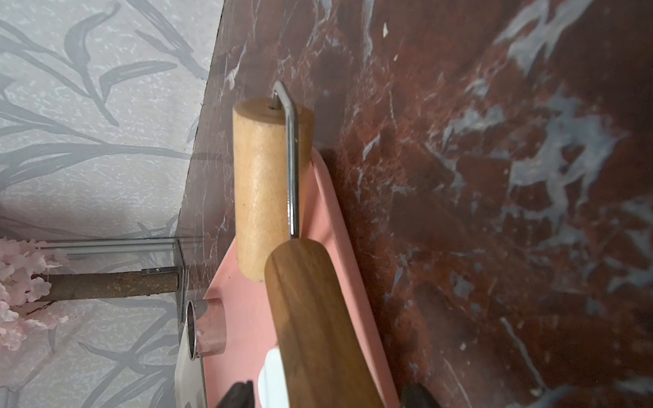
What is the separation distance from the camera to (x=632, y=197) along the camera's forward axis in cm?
7.2

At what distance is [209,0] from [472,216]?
1.494ft

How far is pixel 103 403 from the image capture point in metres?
0.699

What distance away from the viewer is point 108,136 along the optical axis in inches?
22.05

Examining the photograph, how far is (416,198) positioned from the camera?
125mm

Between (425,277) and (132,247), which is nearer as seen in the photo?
(425,277)

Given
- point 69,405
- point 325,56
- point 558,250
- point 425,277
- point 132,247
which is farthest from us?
point 132,247

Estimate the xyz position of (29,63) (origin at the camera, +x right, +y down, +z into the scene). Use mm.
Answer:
(-415, -183, 428)

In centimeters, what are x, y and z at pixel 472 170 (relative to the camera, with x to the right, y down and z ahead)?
(5.1, -1.0, 10.5)

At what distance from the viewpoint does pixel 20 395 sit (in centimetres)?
64.4

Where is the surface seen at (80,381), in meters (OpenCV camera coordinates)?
(-0.594, 0.402, 0.699)

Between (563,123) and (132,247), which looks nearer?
(563,123)

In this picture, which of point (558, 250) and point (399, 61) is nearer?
point (558, 250)

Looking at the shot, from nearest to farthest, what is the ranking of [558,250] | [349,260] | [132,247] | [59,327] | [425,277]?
1. [558,250]
2. [425,277]
3. [349,260]
4. [59,327]
5. [132,247]

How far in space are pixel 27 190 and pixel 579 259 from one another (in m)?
0.870

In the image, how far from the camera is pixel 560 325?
0.082 metres

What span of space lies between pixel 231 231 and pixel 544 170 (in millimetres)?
326

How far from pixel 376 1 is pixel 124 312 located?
94.8 centimetres

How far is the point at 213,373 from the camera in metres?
0.409

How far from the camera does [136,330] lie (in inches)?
31.41

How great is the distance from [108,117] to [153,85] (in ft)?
0.362

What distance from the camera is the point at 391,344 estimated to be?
13.4cm
